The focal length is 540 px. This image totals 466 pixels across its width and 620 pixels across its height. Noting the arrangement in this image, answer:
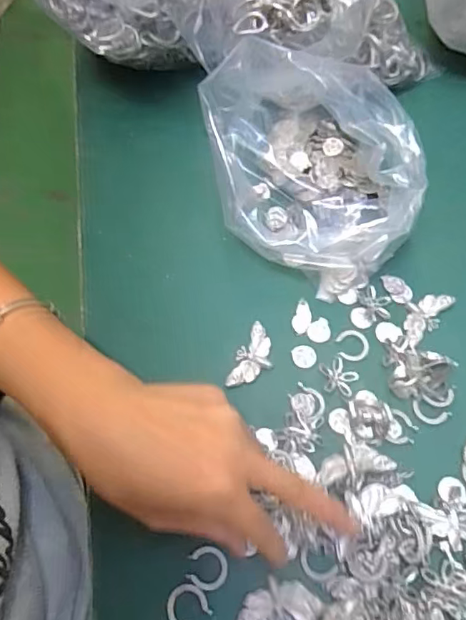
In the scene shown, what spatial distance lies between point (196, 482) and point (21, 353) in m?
0.123

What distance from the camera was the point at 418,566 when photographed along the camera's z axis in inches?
11.96

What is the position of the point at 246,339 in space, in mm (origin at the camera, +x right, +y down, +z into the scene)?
(9, 20, 361)

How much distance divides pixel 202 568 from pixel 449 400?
17.9 cm

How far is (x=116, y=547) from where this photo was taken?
1.021ft

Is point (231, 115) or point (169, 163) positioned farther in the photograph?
point (169, 163)

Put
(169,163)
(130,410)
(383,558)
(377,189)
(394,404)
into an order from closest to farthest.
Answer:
(130,410), (383,558), (394,404), (377,189), (169,163)

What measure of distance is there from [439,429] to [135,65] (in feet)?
1.220

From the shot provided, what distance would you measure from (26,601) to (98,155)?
1.030 feet

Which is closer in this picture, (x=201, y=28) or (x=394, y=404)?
(x=394, y=404)

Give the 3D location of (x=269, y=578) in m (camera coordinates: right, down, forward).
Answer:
(0.020, 0.147, 0.306)

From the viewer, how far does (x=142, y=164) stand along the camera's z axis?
1.392 feet

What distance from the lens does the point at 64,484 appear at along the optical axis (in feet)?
1.347

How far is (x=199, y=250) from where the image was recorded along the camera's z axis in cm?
39.1

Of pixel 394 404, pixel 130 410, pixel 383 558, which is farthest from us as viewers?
pixel 394 404

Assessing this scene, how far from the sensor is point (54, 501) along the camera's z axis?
0.396m

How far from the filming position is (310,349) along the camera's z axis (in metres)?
0.361

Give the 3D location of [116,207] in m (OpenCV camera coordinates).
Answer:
(-0.091, -0.080, 0.410)

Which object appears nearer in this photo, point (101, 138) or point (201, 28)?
point (201, 28)

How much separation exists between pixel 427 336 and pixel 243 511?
176 millimetres

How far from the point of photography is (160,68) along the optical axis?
451 millimetres

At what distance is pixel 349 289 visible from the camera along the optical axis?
37.4cm

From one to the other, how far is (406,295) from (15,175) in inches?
48.08
